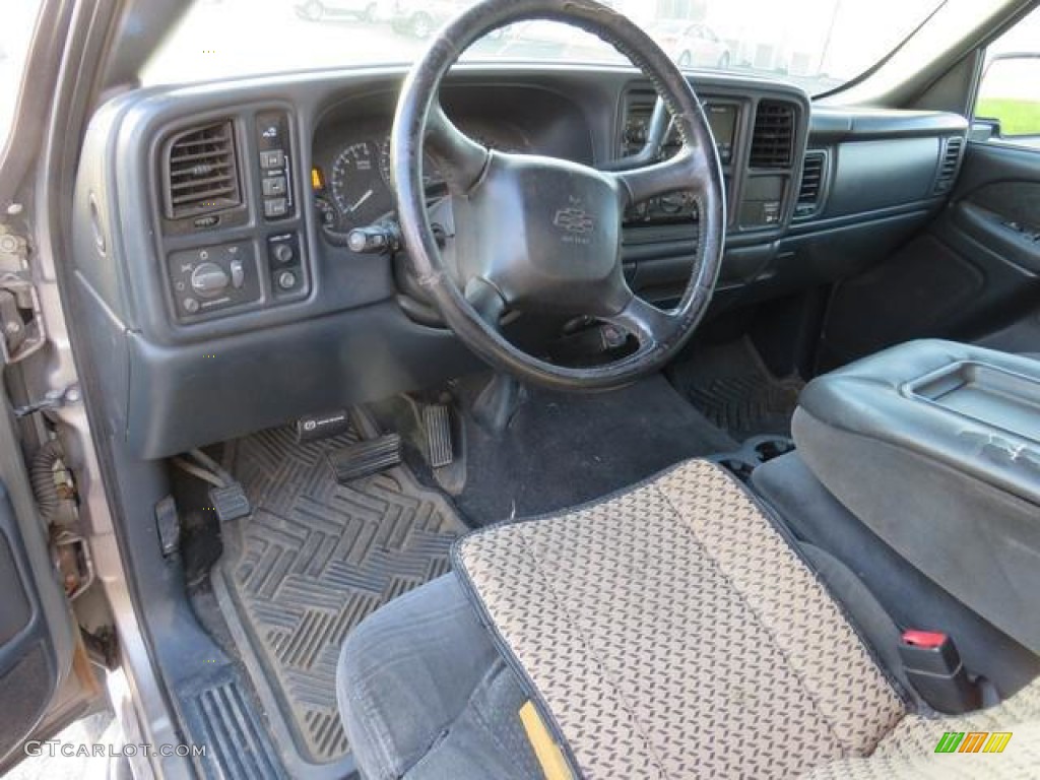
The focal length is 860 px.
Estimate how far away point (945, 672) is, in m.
0.890
